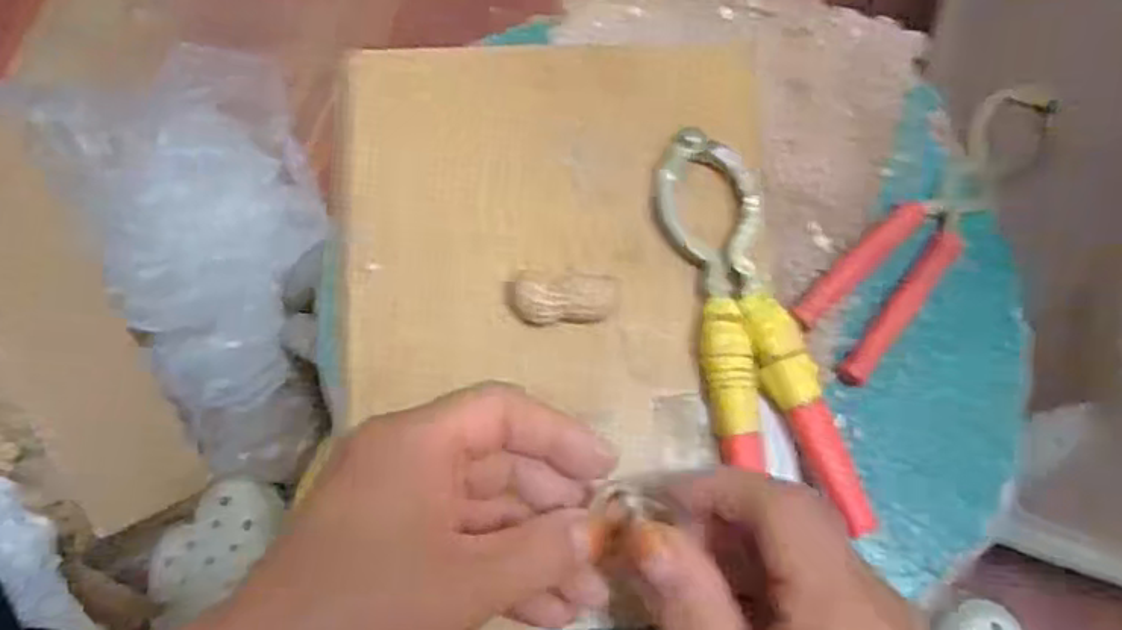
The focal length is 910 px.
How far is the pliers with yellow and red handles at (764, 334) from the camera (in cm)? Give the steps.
Edge pixels: (705, 133), (849, 532)
Real size ≈ 15.7 cm
Size in pixels = √((849 - 705)² + (532 - 133)²) = 424 px
Distance = focal length × real size / size in pixels = 910 × 15.7 / 424 = 33.7 cm
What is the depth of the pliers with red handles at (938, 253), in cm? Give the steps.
Edge pixels: (1050, 92), (836, 374)
Real size ≈ 14.2 cm
Size in pixels = √((1050 - 836)² + (374 - 92)²) = 354 px
Distance = focal length × real size / size in pixels = 910 × 14.2 / 354 = 36.5 cm
